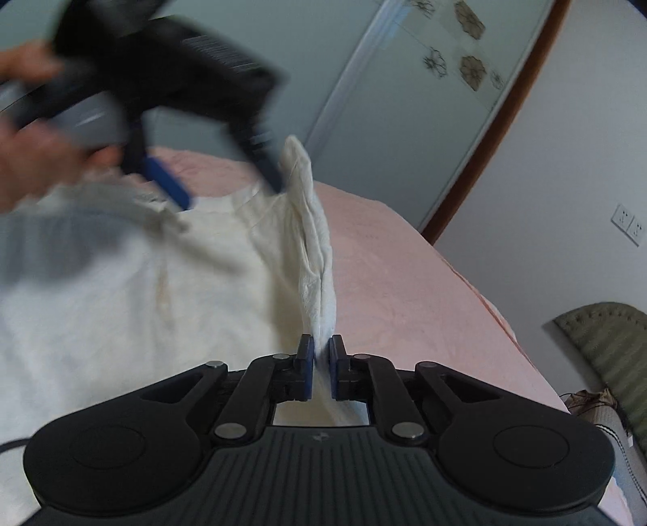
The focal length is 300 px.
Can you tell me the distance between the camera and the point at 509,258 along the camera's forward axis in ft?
4.01

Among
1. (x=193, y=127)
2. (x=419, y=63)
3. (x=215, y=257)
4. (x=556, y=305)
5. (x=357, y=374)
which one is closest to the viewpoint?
(x=357, y=374)

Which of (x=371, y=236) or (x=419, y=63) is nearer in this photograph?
(x=371, y=236)

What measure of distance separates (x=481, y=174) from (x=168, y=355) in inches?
62.76

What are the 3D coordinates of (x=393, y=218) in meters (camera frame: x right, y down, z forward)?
(0.135, -0.108, 0.573)

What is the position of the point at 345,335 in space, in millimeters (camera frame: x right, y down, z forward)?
(18, 54, 262)

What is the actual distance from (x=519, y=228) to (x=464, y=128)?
527mm

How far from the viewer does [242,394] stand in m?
0.07

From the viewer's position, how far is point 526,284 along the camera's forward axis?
1142mm

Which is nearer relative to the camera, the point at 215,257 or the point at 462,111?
the point at 215,257

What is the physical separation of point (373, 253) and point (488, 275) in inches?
45.23

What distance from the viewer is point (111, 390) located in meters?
0.13

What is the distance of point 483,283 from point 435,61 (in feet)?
3.34

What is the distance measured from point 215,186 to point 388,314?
0.843ft

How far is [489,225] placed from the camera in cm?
131.7

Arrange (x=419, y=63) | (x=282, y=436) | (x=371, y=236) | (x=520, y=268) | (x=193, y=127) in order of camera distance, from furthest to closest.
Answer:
(x=520, y=268), (x=419, y=63), (x=193, y=127), (x=371, y=236), (x=282, y=436)

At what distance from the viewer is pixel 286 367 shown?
95mm

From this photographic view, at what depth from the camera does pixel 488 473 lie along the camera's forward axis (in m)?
0.04

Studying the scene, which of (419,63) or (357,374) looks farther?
(419,63)

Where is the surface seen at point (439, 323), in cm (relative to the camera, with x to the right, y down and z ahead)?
(14.5, 6.2, 35.7)

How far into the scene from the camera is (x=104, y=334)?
0.15 m

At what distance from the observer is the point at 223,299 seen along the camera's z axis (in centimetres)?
22.4

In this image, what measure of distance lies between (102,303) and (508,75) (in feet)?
5.45
